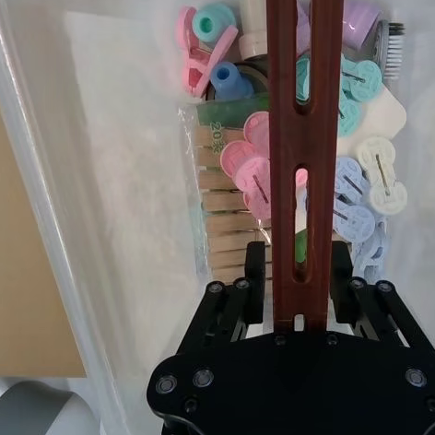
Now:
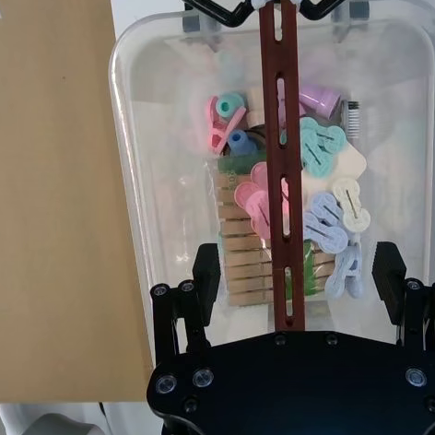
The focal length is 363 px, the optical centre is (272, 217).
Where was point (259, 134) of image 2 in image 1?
[257, 68]
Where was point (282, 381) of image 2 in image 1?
on the gripper
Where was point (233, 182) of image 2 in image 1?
[219, 140]
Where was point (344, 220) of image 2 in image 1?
[370, 197]
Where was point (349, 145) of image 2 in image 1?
[385, 89]
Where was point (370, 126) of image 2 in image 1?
[415, 62]
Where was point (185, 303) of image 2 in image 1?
on the gripper
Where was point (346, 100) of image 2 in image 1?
[387, 21]
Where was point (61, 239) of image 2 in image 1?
[8, 199]
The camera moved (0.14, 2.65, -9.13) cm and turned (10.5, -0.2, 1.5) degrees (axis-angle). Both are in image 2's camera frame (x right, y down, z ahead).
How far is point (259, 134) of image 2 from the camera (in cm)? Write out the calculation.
Match in image 1: (257, 68)
Lens distortion: small
Without the rotation = (257, 68) rotated by (-10.5, 0.2, -1.5) degrees = (256, 141)
Parallax in y = 141 - 134 = 7 px, too small to triangulate
Estimated depth ≈ 33.2 cm
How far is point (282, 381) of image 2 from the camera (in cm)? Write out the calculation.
Match in image 1: it moves with the camera, so can't triangulate
Estimated depth ≈ 10.8 cm
